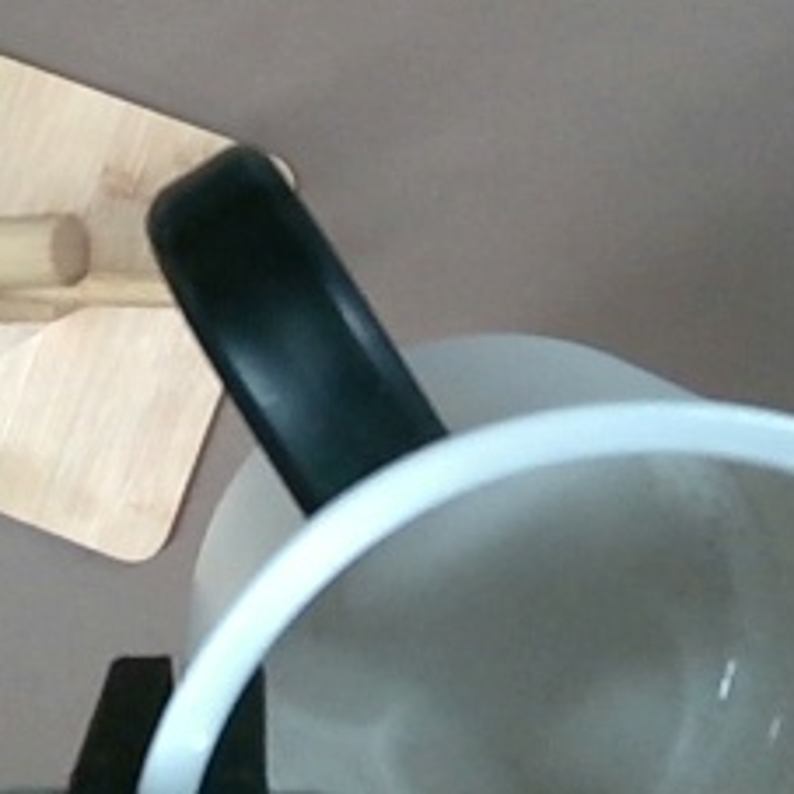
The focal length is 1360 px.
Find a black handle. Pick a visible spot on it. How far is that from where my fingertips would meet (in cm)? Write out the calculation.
Where the fingertips would meet: at (181, 782), depth ≈ 16.4 cm
Black handle: at (330, 397), depth ≈ 12.6 cm
Forward = object depth - fingertip depth = 12.6 - 16.4 = -3.8 cm
Right of the fingertips ≈ 1.6 cm
Down from the fingertips ≈ -5.0 cm
Distance = sqrt(forward^2 + right^2 + down^2) = sqrt((-3.8)^2 + 1.6^2 + (-5.0)^2) = 6.5 cm
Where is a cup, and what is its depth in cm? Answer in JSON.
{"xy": [617, 620], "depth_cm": 19.9}
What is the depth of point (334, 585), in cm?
19.9
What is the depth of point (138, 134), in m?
0.509
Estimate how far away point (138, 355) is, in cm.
50.6
